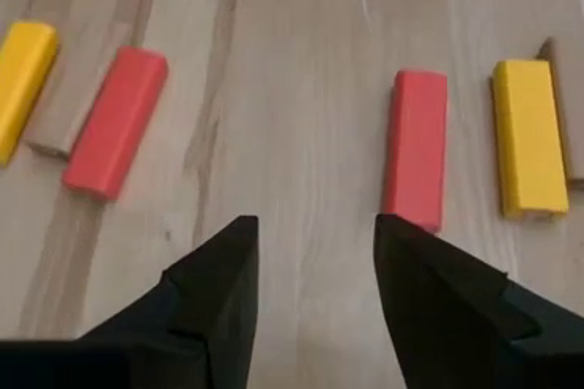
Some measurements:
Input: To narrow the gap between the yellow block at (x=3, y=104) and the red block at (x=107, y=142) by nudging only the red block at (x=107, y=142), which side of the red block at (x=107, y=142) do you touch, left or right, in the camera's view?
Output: right
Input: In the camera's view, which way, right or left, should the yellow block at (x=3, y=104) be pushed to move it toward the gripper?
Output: right
